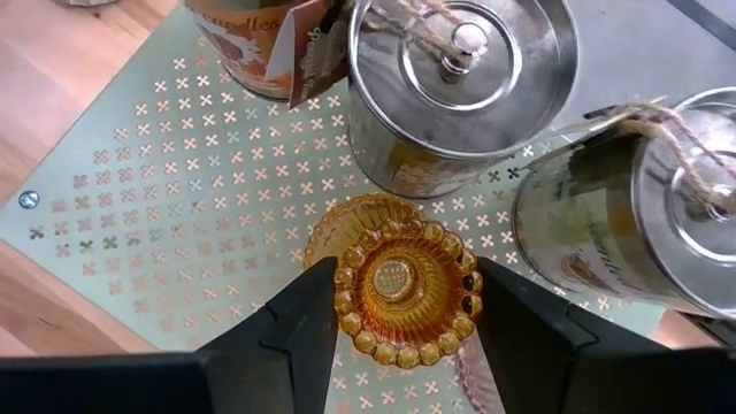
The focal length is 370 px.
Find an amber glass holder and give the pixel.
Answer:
[405,292]

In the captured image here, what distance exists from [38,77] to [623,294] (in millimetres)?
472

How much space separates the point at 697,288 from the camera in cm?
11.7

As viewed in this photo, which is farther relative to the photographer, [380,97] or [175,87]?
[175,87]

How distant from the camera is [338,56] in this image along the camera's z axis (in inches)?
5.87

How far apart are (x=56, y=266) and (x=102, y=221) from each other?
3.0 centimetres

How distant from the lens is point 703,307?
0.383ft

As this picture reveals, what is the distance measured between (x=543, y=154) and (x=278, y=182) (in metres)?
0.149

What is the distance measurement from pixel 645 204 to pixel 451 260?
7.1cm

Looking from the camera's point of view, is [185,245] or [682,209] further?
[185,245]

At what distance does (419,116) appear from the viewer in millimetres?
117

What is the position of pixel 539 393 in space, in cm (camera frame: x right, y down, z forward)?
(3.1, 3.5, 7.0)

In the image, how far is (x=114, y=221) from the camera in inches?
7.56

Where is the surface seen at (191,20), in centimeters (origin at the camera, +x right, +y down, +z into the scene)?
(-10.6, -10.7, 21.1)

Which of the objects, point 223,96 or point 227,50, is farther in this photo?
point 223,96

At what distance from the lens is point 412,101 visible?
11.7cm

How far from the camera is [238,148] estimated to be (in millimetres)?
204

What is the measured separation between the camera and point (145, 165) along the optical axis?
0.647 ft
